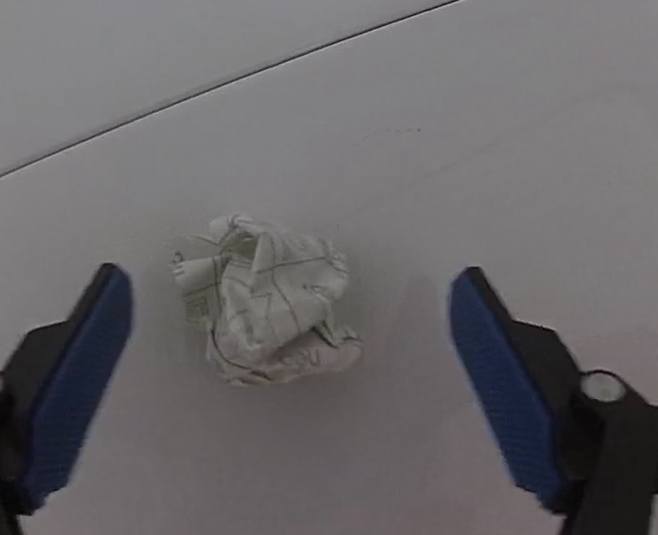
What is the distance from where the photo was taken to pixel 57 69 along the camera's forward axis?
151 millimetres

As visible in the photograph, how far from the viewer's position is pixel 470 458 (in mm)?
159

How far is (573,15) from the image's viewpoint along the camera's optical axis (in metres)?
0.17

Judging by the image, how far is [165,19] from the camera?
0.508 ft

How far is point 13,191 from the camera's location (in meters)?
0.15

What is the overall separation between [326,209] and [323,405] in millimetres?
57

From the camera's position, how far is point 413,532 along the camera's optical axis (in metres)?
0.16

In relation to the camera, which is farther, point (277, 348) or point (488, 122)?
point (488, 122)

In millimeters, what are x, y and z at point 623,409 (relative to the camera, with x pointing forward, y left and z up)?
(76, -45, -24)

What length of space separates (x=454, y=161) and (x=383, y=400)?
7.3 cm

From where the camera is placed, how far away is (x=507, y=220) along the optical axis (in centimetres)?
16.2

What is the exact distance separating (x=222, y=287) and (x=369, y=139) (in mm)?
61

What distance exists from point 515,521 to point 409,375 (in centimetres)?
6.5

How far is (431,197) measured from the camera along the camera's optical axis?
6.31 inches

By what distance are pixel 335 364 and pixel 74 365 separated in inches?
2.79

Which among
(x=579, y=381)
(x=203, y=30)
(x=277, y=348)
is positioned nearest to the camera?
(x=579, y=381)

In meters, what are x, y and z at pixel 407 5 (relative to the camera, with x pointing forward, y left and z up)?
(0.162, -0.026, 0.082)

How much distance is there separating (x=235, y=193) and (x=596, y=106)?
12.3 centimetres

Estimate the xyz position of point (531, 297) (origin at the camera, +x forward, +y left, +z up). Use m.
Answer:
(0.162, -0.062, -0.011)

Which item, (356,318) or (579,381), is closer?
(579,381)

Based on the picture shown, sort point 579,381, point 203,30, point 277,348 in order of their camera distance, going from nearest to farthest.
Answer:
point 579,381, point 277,348, point 203,30

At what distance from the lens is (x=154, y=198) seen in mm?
153

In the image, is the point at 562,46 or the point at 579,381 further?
the point at 562,46
